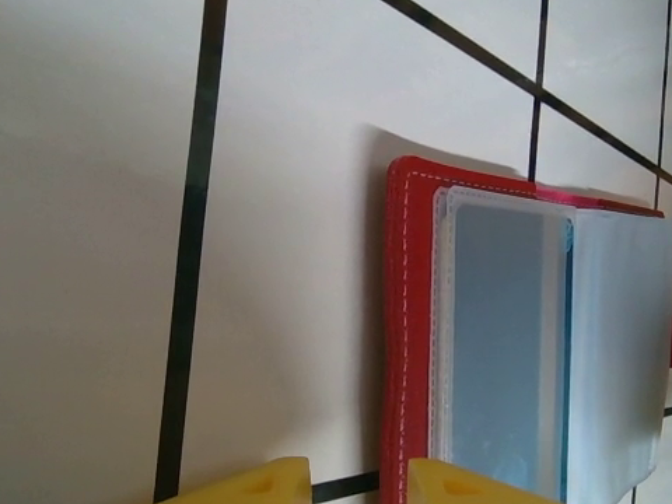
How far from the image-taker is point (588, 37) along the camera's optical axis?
0.583 feet

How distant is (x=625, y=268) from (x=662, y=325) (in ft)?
0.140

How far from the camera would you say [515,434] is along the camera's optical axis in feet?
0.430

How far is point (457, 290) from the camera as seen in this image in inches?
4.59

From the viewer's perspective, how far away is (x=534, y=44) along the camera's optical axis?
0.155 meters

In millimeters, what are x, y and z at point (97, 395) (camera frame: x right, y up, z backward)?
(-33, -20, -77)

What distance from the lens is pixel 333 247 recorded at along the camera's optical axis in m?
0.106

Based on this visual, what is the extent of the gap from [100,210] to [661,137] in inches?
8.84

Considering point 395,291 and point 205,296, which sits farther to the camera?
point 395,291

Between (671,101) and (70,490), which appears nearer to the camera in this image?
(70,490)

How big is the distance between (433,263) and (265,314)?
0.037 meters

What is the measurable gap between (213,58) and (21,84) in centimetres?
2.9

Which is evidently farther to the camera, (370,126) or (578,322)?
(578,322)

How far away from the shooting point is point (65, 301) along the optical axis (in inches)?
2.92

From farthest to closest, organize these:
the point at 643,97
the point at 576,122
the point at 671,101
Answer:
the point at 671,101 > the point at 643,97 > the point at 576,122

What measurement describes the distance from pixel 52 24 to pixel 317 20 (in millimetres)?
46

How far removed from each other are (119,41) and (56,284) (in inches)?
1.37

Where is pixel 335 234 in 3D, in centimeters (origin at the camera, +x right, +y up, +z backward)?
(0.0, 0.3, -10.6)

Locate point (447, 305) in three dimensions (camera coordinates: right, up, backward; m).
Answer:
(0.023, -0.011, -0.115)

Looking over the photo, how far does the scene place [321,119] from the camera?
10.4 cm

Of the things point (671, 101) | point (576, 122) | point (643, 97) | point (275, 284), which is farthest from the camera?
point (671, 101)

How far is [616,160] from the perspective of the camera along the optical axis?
194 mm

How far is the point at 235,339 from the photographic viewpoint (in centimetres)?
9.1
